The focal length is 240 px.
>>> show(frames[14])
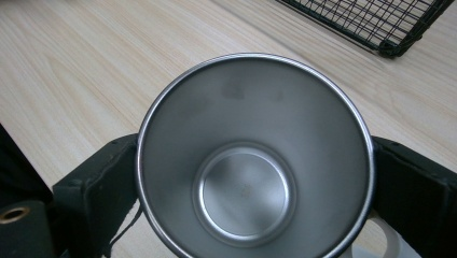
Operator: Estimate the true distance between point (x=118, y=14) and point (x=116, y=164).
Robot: I'd say 26 centimetres.
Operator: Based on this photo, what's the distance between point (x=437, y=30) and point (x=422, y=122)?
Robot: 12 centimetres or so.
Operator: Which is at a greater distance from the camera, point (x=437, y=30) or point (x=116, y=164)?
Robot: Point (x=437, y=30) lies farther out.
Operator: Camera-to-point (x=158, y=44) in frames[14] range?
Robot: Point (x=158, y=44) in frames[14] sits about 24 centimetres away.
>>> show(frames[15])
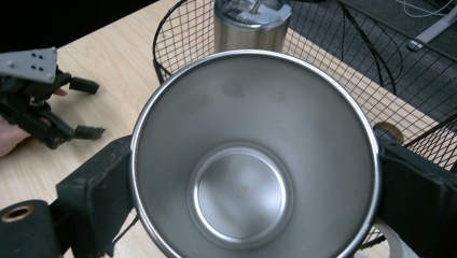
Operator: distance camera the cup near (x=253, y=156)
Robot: 12 centimetres or so.
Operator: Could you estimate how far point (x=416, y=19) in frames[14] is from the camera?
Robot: Close to 22 centimetres.
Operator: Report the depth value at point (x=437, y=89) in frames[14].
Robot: Its depth is about 21 centimetres.
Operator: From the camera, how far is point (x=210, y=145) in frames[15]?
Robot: Depth: 12 centimetres.
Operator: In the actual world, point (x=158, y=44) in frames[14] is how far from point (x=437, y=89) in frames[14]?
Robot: Somewhere around 27 centimetres.
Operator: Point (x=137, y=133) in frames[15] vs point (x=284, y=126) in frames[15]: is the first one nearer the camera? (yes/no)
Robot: Yes.
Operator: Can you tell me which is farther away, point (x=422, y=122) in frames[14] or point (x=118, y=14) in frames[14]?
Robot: Point (x=118, y=14) in frames[14], by depth.
